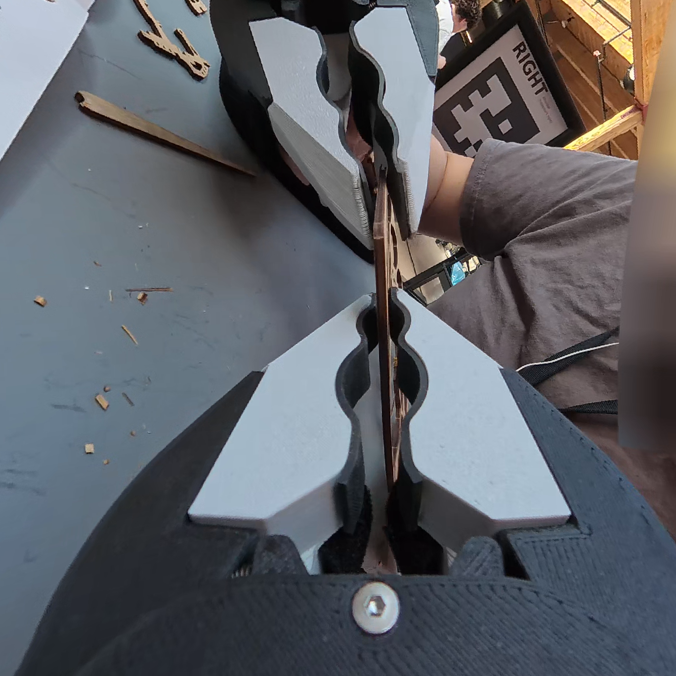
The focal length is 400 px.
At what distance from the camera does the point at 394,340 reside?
0.130 meters

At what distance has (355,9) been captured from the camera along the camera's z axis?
0.166m

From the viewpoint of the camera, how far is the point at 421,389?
89 mm

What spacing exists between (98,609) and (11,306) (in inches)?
3.44

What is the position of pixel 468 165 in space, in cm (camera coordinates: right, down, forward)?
(14.9, -19.2, 42.3)

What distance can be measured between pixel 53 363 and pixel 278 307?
10.7 cm

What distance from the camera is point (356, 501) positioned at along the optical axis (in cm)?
7.8

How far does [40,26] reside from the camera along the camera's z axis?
0.139 m

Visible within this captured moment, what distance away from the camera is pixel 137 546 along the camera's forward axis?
0.066m

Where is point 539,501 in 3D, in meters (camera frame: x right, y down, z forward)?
(0.034, 0.027, 0.063)

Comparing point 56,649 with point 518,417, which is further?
point 518,417

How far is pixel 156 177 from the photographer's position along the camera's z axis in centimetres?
17.8

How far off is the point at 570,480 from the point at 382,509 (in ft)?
0.506

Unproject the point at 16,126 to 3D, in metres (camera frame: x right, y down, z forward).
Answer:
(-0.089, -0.060, 0.124)

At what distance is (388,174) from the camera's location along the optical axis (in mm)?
145

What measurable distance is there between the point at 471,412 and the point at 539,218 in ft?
1.212

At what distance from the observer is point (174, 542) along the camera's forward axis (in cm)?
6.6

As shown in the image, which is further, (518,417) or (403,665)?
(518,417)

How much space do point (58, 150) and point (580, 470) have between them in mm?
179

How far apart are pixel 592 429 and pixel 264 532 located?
1.002 ft
